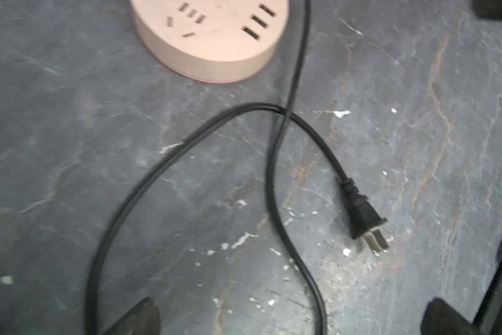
The remaining forward travel before the fingers are even with the round beige hub near (205, 10) is 0.149 metres.
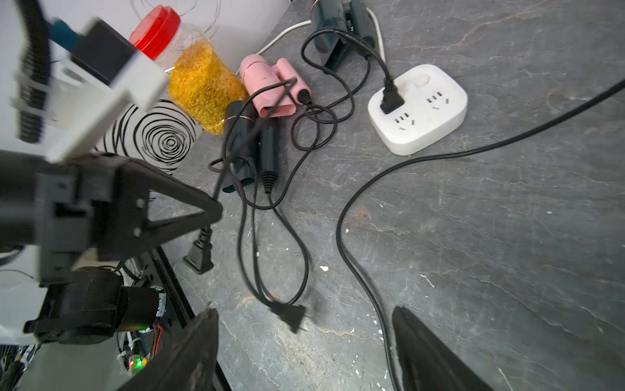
The remaining forward travel before the fingers are even with the loose two-pin plug near (290, 316) is 0.120 metres.
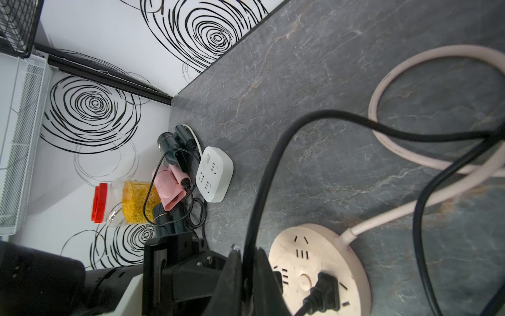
The remaining forward travel before the fingers are even with the white power strip is 0.246 metres.
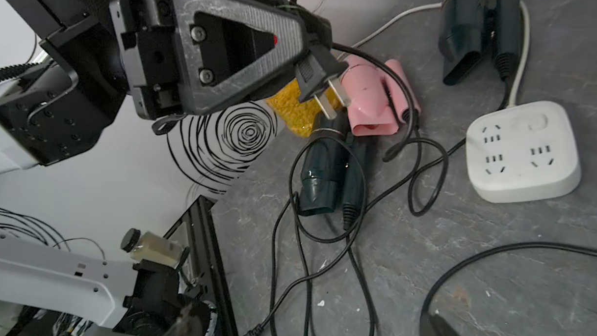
The remaining forward travel before the fingers are even with the black two-prong plug near (321, 76) is 0.091 metres.
